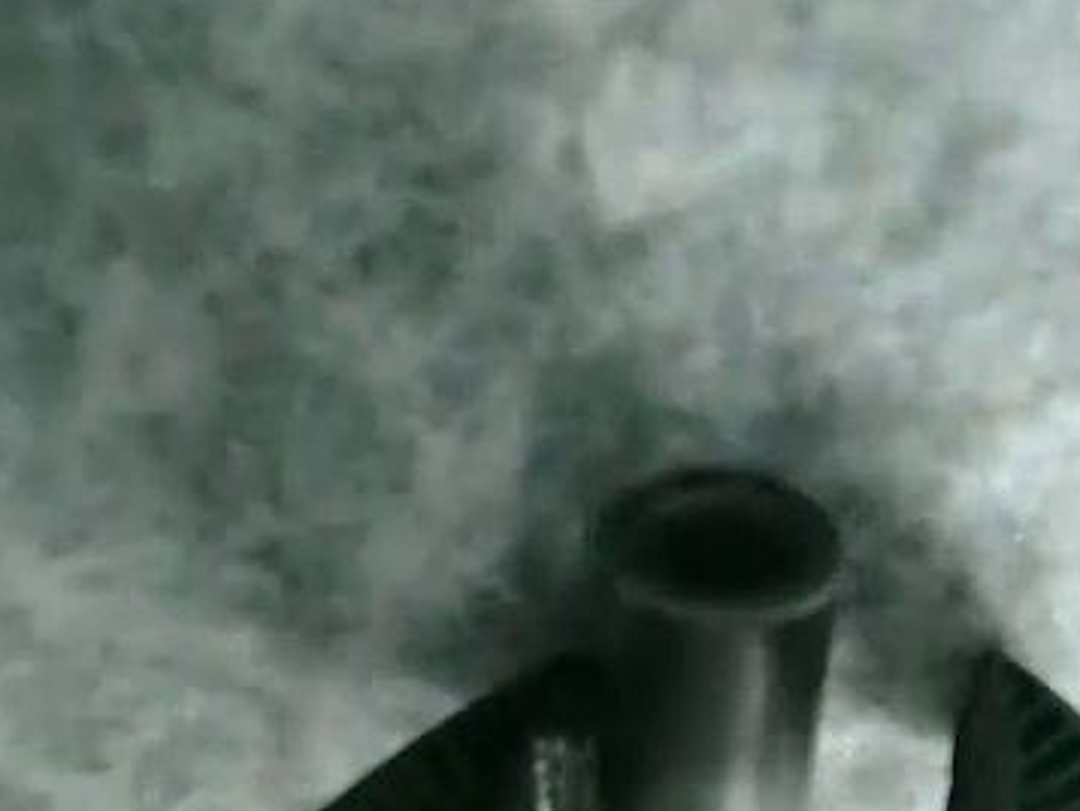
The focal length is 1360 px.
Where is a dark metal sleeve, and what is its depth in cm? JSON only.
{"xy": [715, 688], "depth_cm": 9.8}
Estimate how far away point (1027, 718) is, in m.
0.114
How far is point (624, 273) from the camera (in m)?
0.093
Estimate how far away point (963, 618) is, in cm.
11.5
